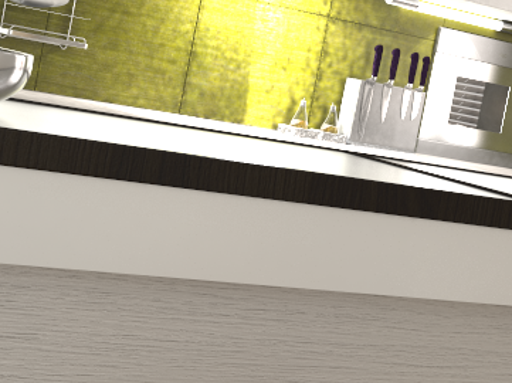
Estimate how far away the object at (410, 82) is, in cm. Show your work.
Edges: (413, 53), (405, 120)
Physical span: about 23.5 cm
Span in pixels = sqrt((413 - 405)^2 + (120 - 53)^2) = 67 px
Focal length: about 1260 px
Distance from the camera = focal length * physical span / span in pixels = 1260 * 23.5 / 67 = 441.9 cm
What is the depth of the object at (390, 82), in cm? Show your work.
Edges: (396, 49), (381, 121)
Physical span: about 25.4 cm
Span in pixels = sqrt((396 - 381)^2 + (121 - 49)^2) = 74 px
Distance from the camera = focal length * physical span / span in pixels = 1260 * 25.4 / 74 = 432.5 cm
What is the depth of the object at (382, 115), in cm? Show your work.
Edges: (340, 107), (422, 119)
Physical span: about 28.5 cm
Span in pixels = sqrt((422 - 340)^2 + (119 - 107)^2) = 83 px
Distance from the camera = focal length * physical span / span in pixels = 1260 * 28.5 / 83 = 432.7 cm
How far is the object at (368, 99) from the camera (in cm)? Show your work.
Edges: (376, 45), (358, 143)
Physical span: about 33.6 cm
Span in pixels = sqrt((376 - 358)^2 + (143 - 45)^2) = 100 px
Distance from the camera = focal length * physical span / span in pixels = 1260 * 33.6 / 100 = 423.4 cm
